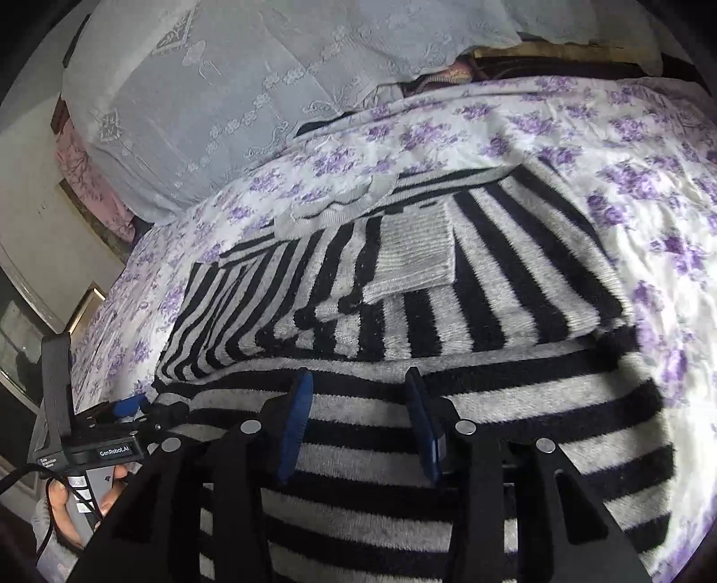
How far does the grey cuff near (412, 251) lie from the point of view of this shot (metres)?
0.156 metres.
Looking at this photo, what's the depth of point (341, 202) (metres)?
0.281 metres.
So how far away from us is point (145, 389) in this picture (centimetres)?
21.7 centimetres.
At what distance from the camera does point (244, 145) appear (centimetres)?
62.7 centimetres.
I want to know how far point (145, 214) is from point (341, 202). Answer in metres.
1.135 metres.
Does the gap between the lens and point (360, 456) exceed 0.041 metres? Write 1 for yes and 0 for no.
1
